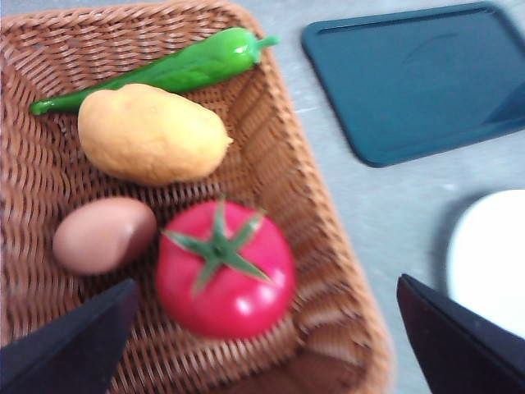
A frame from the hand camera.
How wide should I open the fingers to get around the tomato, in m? Approximately 0.077 m.
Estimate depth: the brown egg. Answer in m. Approximately 0.223 m.
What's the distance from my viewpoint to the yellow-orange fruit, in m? Approximately 0.232 m.
